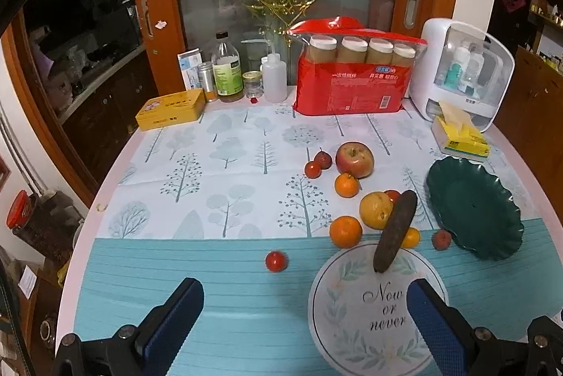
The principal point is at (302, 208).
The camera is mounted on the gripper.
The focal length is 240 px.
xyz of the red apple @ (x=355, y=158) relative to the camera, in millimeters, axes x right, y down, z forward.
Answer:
(87, -88, 386)
